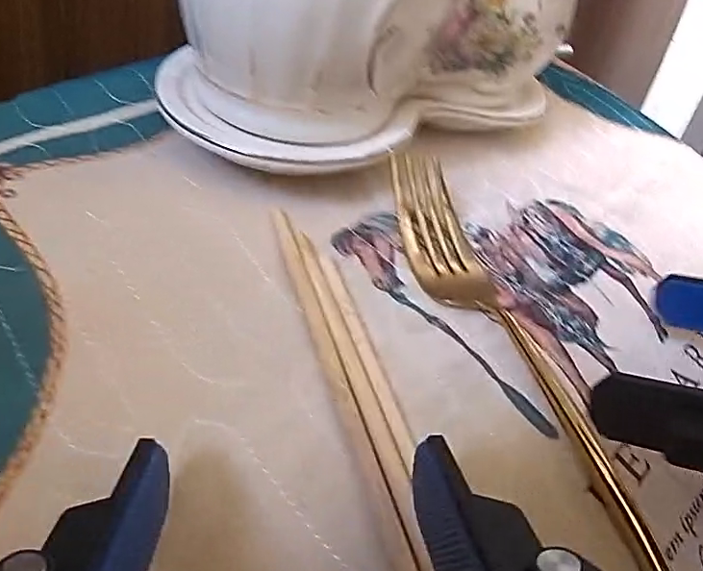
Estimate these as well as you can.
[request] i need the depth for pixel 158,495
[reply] Approximately 10.6 cm
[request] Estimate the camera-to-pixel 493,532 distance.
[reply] Approximately 8.6 cm
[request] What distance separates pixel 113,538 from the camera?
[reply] Approximately 7.9 cm
